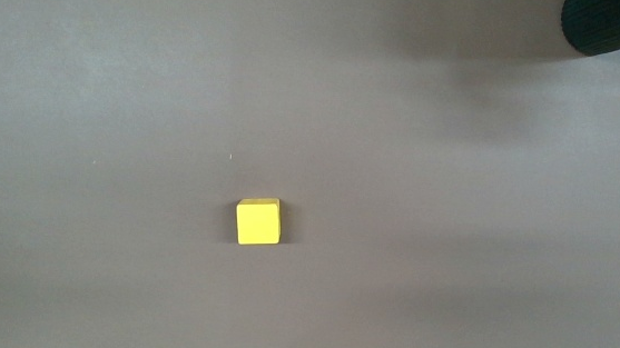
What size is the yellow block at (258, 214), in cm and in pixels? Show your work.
Physical span ≈ 5.6 cm
Endpoints: (258, 198), (258, 244)
Span in pixels = 244 − 198 = 46 px
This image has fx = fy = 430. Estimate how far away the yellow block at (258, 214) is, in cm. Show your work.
Distance = focal length × physical span / span in pixels = 430 × 5.6 / 46 = 52.3 cm
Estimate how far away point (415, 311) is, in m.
0.602
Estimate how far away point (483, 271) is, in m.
0.591
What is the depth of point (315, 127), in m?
0.542
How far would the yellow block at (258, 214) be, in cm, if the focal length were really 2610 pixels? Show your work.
Distance = focal length × physical span / span in pixels = 2610 × 5.6 / 46 = 317.7 cm
